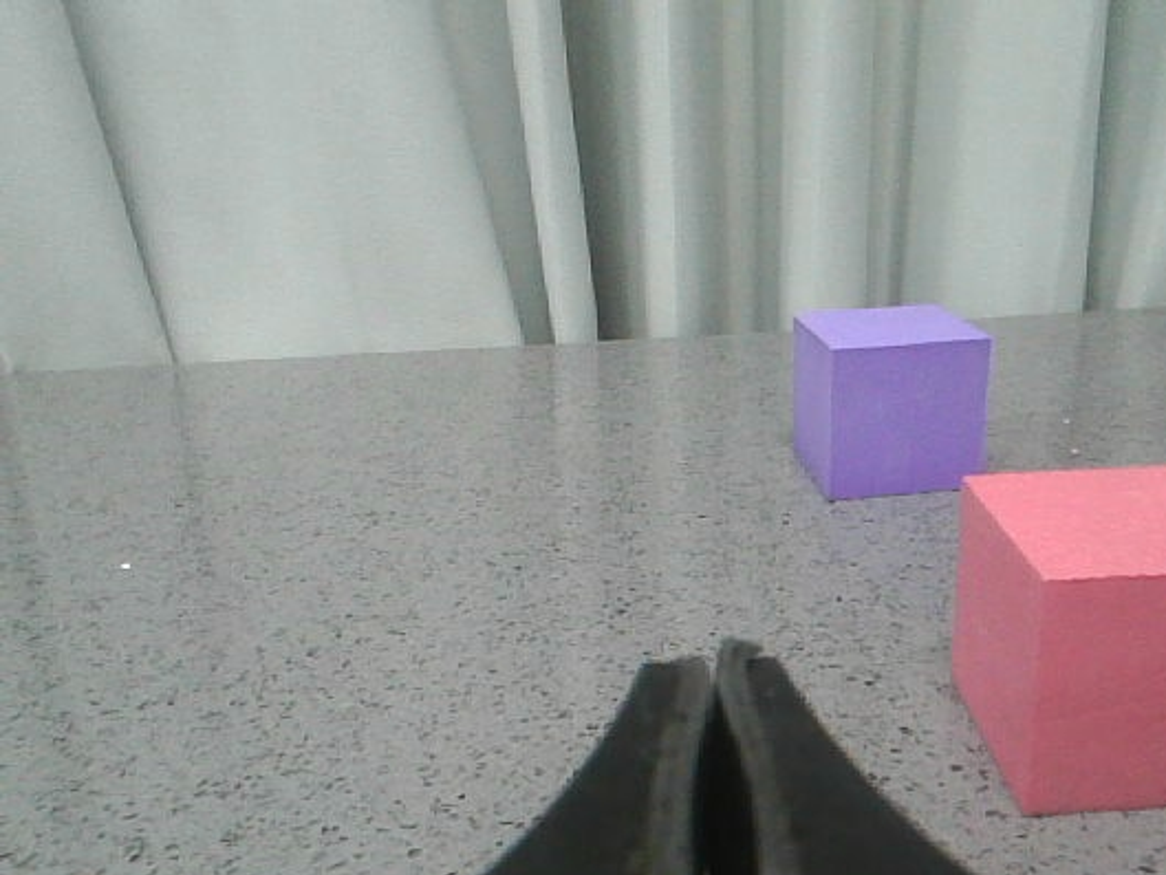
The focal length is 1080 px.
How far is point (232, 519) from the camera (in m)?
0.41
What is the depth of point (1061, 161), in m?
0.65
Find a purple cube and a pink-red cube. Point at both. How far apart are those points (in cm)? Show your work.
Purple cube: pixel (889, 380), depth ≈ 39.5 cm
Pink-red cube: pixel (1138, 618), depth ≈ 22.4 cm
Difference across the image ≈ 6.9 cm
Depth difference = 39.5 − 22.4 = 17.1 cm
Distance = √(difference across the image² + depth difference²) = √(6.9² + 17.1²) = 18.4 cm
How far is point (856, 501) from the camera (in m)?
0.41
